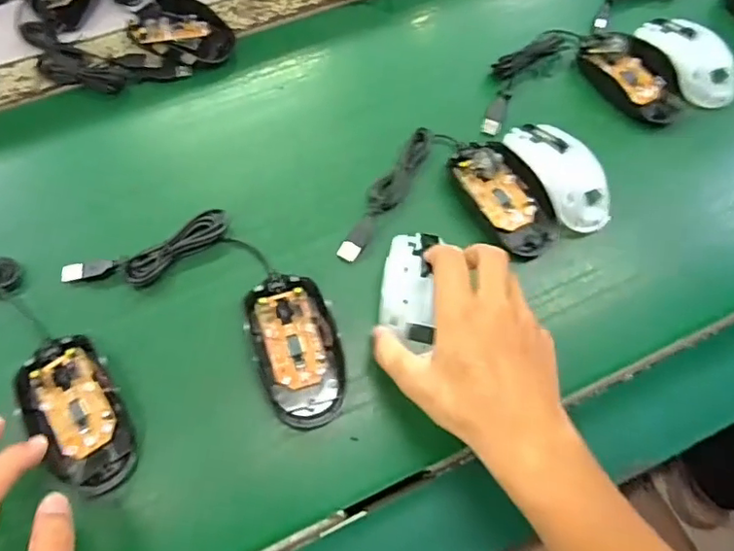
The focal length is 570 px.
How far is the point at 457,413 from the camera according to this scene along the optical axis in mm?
351

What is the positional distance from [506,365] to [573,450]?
0.05 meters

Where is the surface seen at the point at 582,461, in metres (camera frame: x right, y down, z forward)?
(0.112, 0.096, 0.347)

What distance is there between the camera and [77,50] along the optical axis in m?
0.46

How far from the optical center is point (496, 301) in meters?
0.37

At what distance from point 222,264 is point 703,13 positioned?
56.4 cm

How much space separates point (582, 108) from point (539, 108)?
0.04 m

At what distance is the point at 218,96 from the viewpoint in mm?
483

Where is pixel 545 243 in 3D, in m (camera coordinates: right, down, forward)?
(0.136, -0.030, 0.473)

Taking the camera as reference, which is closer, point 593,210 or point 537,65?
point 593,210

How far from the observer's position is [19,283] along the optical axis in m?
0.40

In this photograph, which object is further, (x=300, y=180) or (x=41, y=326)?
(x=300, y=180)

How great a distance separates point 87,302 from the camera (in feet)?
1.30

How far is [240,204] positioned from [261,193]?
0.02 m

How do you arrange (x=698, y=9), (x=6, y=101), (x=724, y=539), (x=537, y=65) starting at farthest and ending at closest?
(x=724, y=539)
(x=698, y=9)
(x=537, y=65)
(x=6, y=101)

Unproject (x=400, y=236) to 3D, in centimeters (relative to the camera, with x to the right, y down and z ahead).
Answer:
(2.3, -3.4, 45.2)

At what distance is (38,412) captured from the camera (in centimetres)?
36.2

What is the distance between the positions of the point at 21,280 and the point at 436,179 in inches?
13.34

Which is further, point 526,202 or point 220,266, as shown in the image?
point 526,202

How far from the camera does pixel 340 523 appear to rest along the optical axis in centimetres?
38.6

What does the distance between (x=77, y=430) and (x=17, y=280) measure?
12.5cm

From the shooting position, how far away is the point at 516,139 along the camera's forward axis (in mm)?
488

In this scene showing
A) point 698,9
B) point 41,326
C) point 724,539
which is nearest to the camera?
point 41,326
